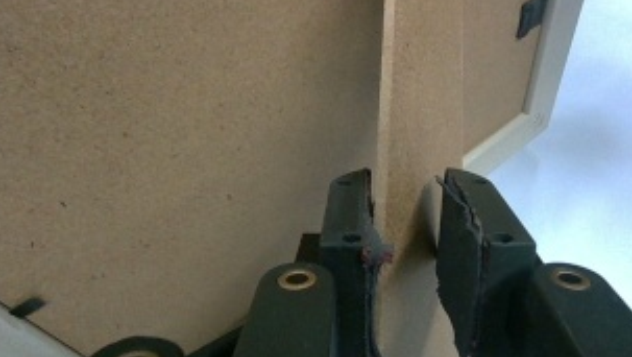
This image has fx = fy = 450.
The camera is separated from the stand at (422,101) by 117 millimetres.
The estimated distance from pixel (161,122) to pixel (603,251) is 215 millimetres.
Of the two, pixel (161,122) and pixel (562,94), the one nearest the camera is pixel (161,122).
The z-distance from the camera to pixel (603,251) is 216 millimetres.
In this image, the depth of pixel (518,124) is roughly 242 millimetres.
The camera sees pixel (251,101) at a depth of 148 millimetres.
